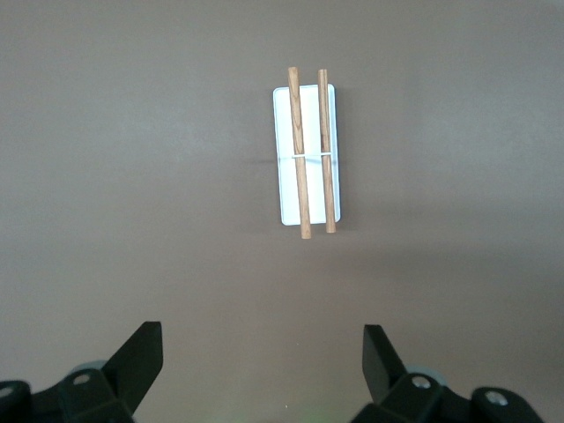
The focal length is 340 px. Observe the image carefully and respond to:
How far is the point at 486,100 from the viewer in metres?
0.585

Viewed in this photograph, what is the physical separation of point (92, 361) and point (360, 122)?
69.4cm

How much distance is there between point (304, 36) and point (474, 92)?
308 mm

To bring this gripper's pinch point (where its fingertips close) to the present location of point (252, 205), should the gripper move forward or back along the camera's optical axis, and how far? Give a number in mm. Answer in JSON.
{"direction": "forward", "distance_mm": 460}

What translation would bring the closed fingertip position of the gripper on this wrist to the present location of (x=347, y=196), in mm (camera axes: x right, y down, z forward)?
(124, -95, 453)

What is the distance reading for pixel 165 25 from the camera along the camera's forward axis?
1.913 ft

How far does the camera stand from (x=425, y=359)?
65.6 centimetres

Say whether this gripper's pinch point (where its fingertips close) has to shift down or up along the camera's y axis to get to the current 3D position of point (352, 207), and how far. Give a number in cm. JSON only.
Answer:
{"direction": "up", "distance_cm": 7.6}

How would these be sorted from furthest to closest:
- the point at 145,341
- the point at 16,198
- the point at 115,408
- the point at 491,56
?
the point at 16,198 → the point at 491,56 → the point at 145,341 → the point at 115,408

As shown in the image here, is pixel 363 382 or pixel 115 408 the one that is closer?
pixel 115 408

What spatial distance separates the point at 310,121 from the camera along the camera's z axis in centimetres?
59.4

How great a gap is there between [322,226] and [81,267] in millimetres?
465

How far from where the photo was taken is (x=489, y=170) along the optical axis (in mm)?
602

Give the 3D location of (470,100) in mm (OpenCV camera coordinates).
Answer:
(321, -199, 586)

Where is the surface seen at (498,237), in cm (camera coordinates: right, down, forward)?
(39.0, 4.0, 61.8)

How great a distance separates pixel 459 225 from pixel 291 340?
381 mm

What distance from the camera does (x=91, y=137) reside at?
61.3 cm

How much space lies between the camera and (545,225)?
0.612 m

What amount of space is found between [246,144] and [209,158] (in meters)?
0.071

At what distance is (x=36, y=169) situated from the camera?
624 millimetres

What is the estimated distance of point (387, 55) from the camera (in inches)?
22.85

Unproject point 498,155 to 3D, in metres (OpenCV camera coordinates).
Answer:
(0.377, -0.105, 0.598)

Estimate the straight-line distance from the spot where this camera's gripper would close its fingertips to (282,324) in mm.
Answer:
512

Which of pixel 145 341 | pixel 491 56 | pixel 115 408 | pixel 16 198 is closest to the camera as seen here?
pixel 115 408

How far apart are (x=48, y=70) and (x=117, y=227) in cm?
30.0

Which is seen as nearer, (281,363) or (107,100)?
(107,100)
